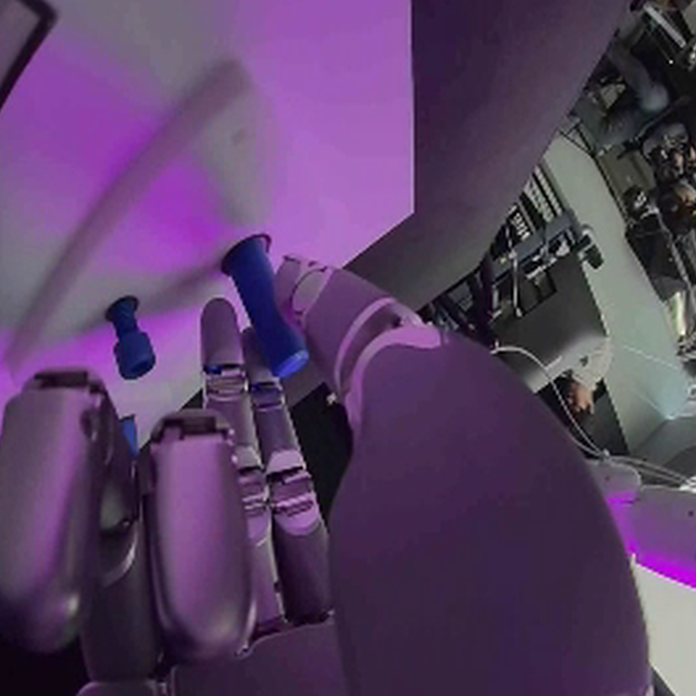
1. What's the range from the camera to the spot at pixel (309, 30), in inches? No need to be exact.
3 inches.
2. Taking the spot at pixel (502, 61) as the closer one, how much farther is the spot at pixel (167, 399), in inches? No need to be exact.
3 inches.
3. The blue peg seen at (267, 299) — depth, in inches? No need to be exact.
5 inches.
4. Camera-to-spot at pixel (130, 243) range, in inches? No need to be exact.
4 inches.
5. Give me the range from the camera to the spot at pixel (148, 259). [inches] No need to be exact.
4 inches.
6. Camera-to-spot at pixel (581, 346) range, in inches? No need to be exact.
51 inches.
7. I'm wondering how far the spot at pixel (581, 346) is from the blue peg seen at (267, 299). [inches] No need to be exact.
61 inches.
